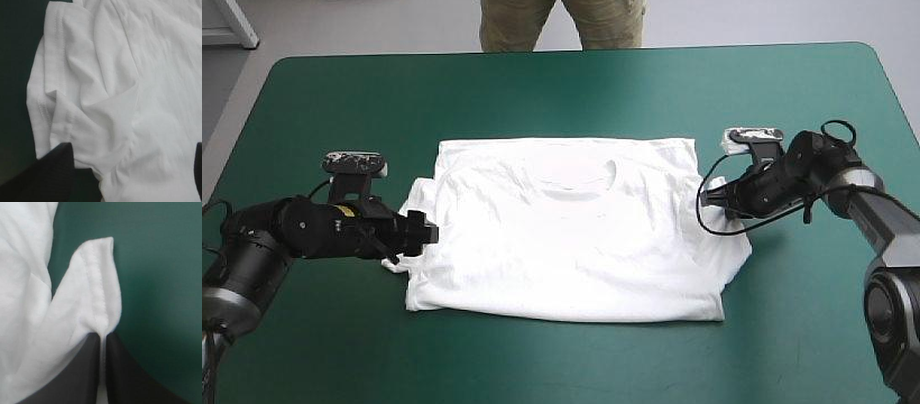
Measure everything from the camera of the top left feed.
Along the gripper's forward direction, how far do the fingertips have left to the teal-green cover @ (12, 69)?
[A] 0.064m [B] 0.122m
B
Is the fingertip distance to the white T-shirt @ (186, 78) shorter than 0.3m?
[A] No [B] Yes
B
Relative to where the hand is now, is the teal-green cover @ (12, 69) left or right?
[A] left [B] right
A
